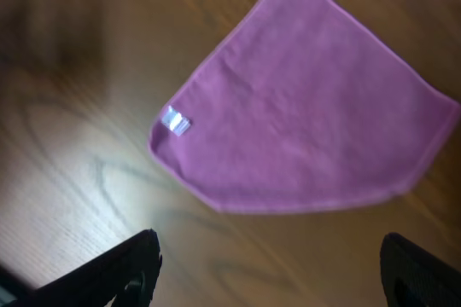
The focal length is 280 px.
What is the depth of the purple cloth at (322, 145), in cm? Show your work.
Real size ≈ 29.2 cm
Endpoints: (211, 54), (386, 198)
Size in the image = √((386 − 211)² + (198 − 54)²) = 227 px
Depth = focal length × real size / size in the image = 280 × 29.2 / 227 = 36.0 cm
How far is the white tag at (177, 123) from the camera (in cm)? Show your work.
Real size ≈ 3.0 cm
Endpoints: (165, 114), (185, 129)
Size in the image = √((185 − 165)² + (129 − 114)²) = 25 px
Depth = focal length × real size / size in the image = 280 × 3.0 / 25 = 33.6 cm
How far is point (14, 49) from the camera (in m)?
0.319
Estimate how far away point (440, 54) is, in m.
0.369
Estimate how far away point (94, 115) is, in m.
0.330
